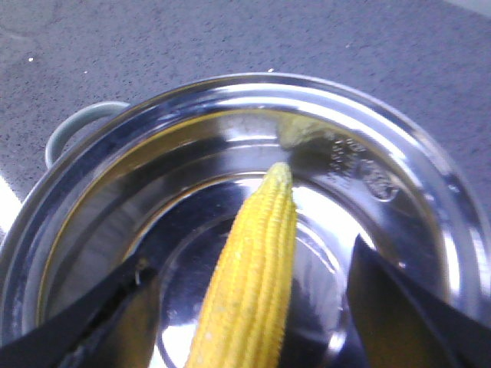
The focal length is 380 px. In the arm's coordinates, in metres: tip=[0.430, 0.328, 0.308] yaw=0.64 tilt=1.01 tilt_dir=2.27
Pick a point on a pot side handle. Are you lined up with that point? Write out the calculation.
Pot side handle: at (76, 127)
Where the gripper would land if it went straight down: (272, 350)
Error right in the image ≈ -0.124 m
Error up in the image ≈ 0.140 m
Image right, in the arm's axes = (cos(yaw), sin(yaw)) = (cos(0.64), sin(0.64)) = (0.802, 0.597)
Image up, in the arm's axes = (-sin(yaw), cos(yaw)) = (-0.597, 0.802)
Move = error right × image right + error up × image up = -0.124 × (0.802, 0.597) + 0.140 × (-0.597, 0.802) = (-0.183, 0.038) m
Target = tip + move = (0.430, 0.328) + (-0.183, 0.038) = (0.247, 0.366) m
Distance to move = √((-0.183)² + 0.038²) = 0.187 m
Lined up (within 0.02 m)? 0.187 ≥ 0.02, so no
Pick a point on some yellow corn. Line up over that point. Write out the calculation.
Yellow corn: at (258, 267)
Where the gripper would land if it went straight down: (272, 350)
Error right in the image ≈ -0.005 m
Error up in the image ≈ 0.040 m
Image right, in the arm's axes = (cos(yaw), sin(yaw)) = (cos(0.64), sin(0.64)) = (0.802, 0.597)
Image up, in the arm's axes = (-sin(yaw), cos(yaw)) = (-0.597, 0.802)
Move = error right × image right + error up × image up = -0.005 × (0.802, 0.597) + 0.040 × (-0.597, 0.802) = (-0.028, 0.029) m
Target = tip + move = (0.430, 0.328) + (-0.028, 0.029) = (0.402, 0.357) m
Distance to move = √((-0.028)² + 0.029²) = 0.040 m
Lined up before moving (within 0.02 m)? 0.040 ≥ 0.02, so no
